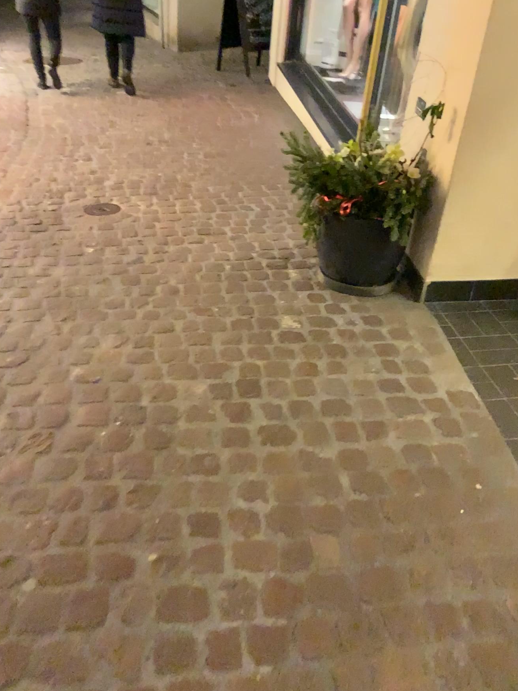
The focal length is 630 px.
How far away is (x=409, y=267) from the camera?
2889mm

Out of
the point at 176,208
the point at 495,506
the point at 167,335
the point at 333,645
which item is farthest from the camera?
the point at 176,208

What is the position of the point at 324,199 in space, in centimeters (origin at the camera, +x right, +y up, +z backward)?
(27, 60, -256)

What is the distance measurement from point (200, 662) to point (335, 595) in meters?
0.34

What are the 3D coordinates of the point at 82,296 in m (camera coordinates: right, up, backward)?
(-0.74, 0.20, -2.62)

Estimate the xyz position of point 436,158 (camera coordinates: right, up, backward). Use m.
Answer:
(0.69, 0.73, -2.44)

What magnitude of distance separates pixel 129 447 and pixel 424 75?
1821 millimetres

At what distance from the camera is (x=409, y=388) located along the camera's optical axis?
2140 mm

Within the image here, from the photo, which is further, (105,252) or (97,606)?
(105,252)

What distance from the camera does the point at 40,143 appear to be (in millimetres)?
4635

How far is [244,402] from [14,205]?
2.27 meters

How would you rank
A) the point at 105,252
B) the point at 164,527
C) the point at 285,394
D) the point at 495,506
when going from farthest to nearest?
the point at 105,252
the point at 285,394
the point at 495,506
the point at 164,527

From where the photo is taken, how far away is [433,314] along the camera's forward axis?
2.61 metres

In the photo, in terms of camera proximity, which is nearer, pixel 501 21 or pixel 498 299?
pixel 501 21

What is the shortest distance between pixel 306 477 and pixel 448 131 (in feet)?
4.77

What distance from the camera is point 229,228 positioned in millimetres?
3351

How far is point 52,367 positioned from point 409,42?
10.4ft

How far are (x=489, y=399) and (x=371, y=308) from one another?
709 millimetres

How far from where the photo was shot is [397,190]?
2.49 meters

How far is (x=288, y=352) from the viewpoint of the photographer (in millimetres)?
2304

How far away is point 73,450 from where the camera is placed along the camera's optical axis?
5.89ft

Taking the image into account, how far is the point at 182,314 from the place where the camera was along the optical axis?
2.52 m

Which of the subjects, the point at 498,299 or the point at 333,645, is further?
the point at 498,299
